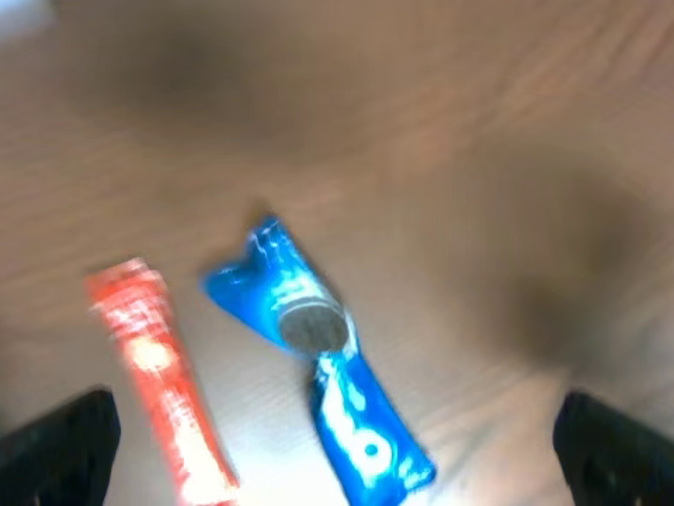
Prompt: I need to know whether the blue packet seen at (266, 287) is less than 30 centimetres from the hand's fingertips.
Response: Yes.

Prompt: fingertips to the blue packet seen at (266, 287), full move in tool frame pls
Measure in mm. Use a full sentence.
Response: In the tool frame, the offset from the fingertips to the blue packet seen at (266, 287) is 39 millimetres left, 61 millimetres down and 157 millimetres forward.

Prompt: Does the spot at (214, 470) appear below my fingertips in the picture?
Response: Yes.

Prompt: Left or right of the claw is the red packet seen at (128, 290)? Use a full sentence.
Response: Aligning the TCP with the red packet seen at (128, 290) requires a shift to the left.

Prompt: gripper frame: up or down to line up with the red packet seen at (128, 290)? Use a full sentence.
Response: To aim directly at the red packet seen at (128, 290), the end effector must shift, in its own frame, down.

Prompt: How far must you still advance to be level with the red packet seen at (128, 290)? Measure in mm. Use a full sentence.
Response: Only counting the approach direction, the red packet seen at (128, 290) is forward of the fingertip plane by 162 millimetres.

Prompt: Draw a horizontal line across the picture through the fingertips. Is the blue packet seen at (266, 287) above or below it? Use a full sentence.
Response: In the picture, the blue packet seen at (266, 287) is above the fingertips.

